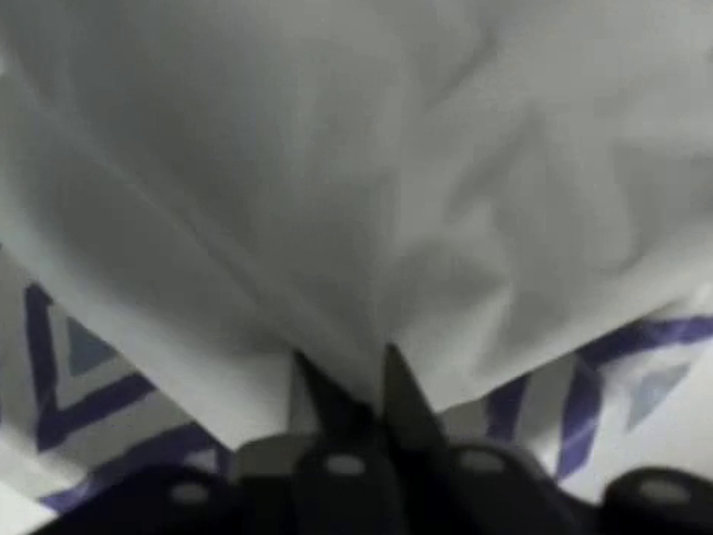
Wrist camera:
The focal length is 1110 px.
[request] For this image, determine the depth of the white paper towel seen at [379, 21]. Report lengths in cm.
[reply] About 16.4 centimeters
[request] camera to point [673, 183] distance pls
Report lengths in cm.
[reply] About 17.5 centimeters
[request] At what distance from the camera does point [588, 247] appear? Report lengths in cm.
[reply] About 17.2 centimeters
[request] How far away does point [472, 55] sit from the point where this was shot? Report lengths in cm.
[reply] About 16.7 centimeters
